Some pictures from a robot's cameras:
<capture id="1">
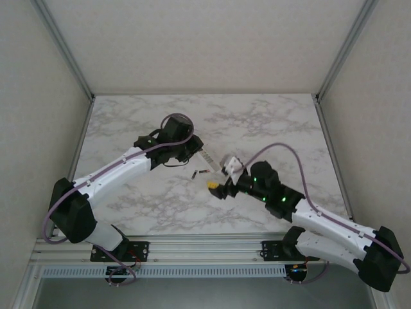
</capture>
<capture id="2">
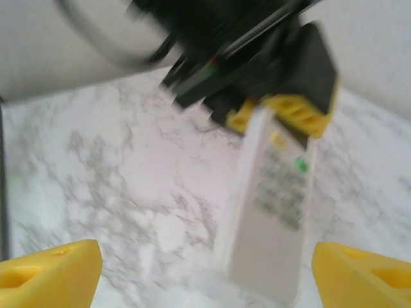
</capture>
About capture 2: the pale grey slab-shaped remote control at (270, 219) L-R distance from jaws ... 0.031 metres to the right.
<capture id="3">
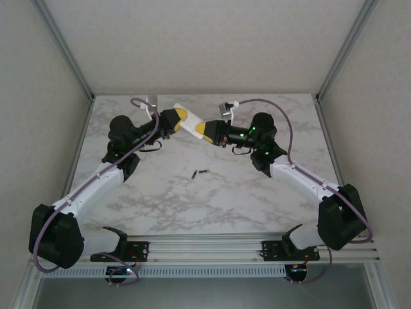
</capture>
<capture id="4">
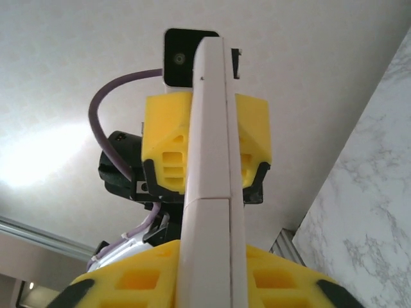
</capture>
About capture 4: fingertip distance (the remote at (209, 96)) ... 0.059 metres.
